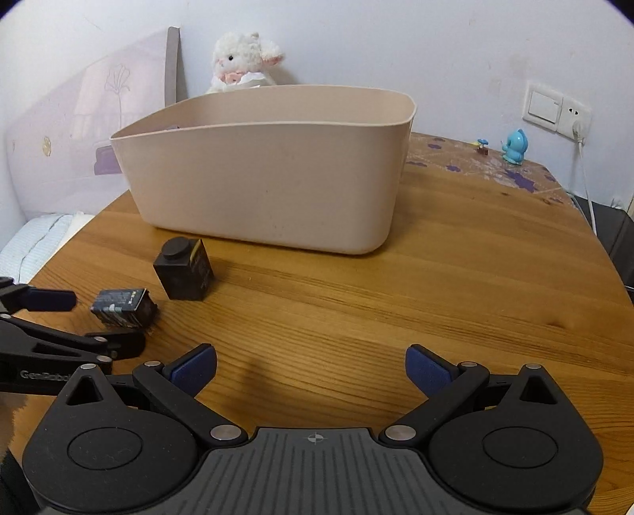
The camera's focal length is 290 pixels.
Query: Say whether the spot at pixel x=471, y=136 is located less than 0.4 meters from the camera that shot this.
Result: no
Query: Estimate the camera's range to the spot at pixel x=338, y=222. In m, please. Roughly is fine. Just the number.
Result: 0.23
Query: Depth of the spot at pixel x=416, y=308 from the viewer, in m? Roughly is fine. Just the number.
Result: 0.22
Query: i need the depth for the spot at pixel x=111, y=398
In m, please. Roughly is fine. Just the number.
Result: 0.06
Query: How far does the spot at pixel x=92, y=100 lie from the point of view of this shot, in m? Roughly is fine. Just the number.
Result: 0.59
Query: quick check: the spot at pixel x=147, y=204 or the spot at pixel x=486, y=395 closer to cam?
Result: spot at pixel x=486, y=395
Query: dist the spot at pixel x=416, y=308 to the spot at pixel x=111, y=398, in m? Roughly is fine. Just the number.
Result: 0.21
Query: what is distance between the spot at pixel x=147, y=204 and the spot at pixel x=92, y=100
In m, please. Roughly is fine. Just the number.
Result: 0.77
